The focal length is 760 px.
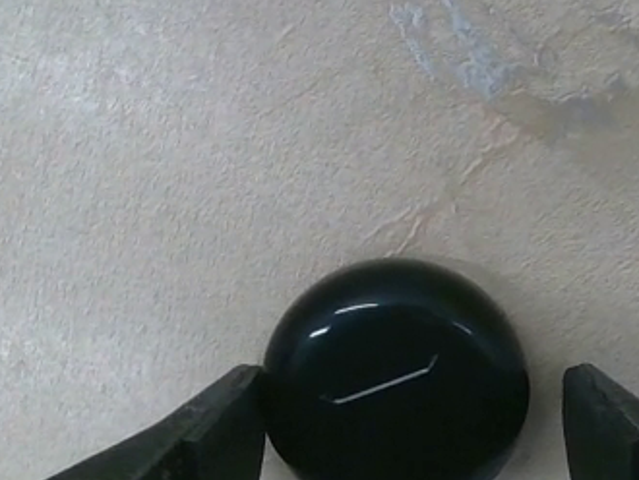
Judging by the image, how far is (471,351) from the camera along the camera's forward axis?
133 millimetres

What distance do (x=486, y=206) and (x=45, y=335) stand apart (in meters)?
0.09

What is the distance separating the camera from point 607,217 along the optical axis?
14.0 cm

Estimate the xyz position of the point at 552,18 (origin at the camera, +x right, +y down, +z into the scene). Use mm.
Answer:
(42, -40, 136)

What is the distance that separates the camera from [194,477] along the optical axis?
0.337 feet

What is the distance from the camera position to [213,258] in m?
0.15

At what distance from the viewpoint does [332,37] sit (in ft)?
0.47

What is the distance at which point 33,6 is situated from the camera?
0.491ft

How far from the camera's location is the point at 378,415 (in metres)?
0.14

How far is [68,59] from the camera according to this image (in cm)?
15.0

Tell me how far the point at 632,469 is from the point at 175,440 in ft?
0.20

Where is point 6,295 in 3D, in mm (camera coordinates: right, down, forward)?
(-62, 11, 159)

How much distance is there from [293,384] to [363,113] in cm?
5.2

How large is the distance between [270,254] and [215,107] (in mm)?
29

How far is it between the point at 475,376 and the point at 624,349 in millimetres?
33

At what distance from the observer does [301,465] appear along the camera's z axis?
0.14m

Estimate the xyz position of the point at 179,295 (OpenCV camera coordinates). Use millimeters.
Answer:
(-27, 11, 154)

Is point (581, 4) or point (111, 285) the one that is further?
point (111, 285)

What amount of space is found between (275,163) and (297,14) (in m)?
0.03
